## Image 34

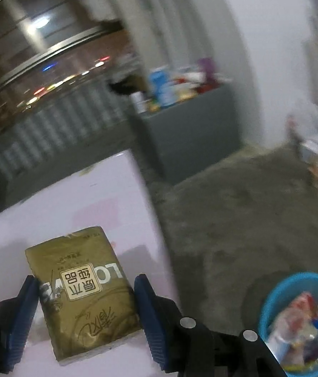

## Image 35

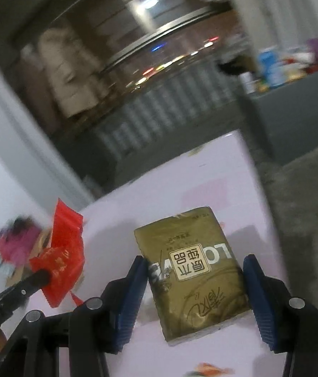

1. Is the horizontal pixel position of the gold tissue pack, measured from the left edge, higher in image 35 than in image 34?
yes
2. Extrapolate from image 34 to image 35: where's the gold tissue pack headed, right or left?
right
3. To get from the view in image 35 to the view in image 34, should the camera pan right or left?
right
